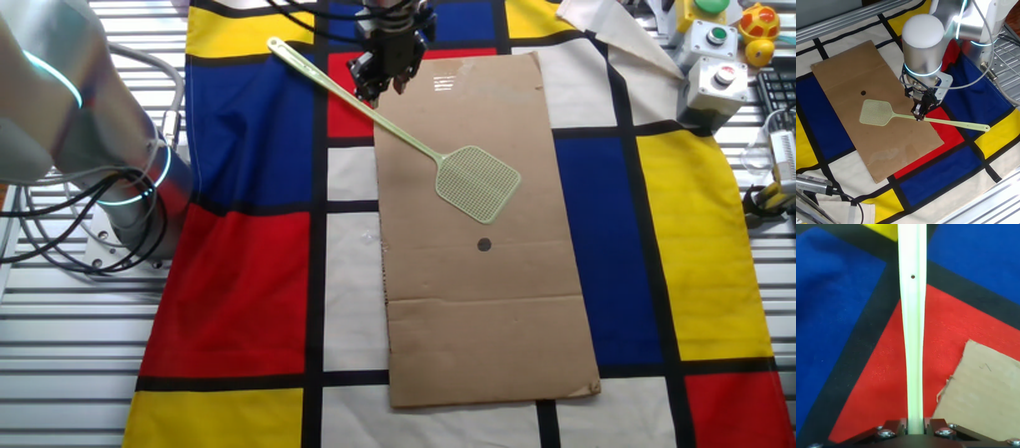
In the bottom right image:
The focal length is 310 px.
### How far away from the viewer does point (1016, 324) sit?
28.5 centimeters

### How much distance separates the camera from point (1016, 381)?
28.8 centimeters

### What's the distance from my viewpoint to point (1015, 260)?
28.0 centimeters

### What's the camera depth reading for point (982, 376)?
29.1 centimeters

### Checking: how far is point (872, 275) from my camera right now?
29.7 centimeters

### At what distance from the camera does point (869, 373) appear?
30.6 centimeters

